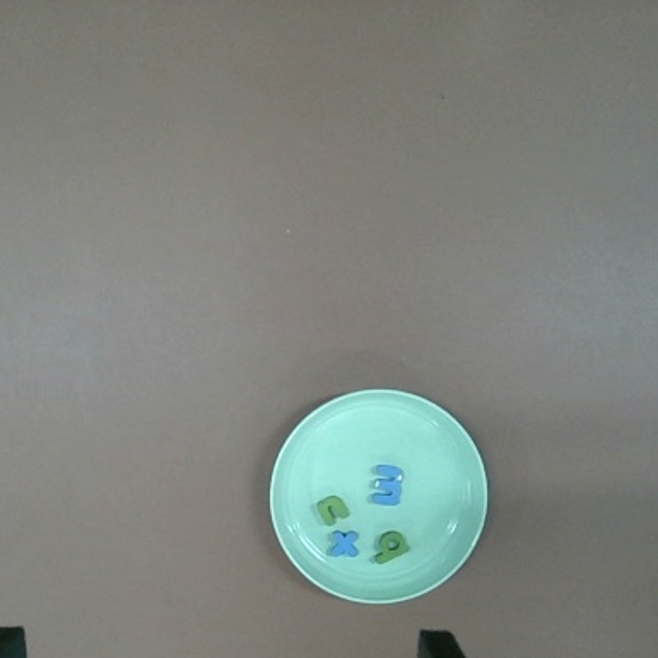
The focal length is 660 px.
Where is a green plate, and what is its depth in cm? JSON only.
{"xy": [378, 487], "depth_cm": 63.0}
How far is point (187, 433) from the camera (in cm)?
63.4
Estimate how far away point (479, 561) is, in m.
0.640
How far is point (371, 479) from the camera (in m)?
0.630
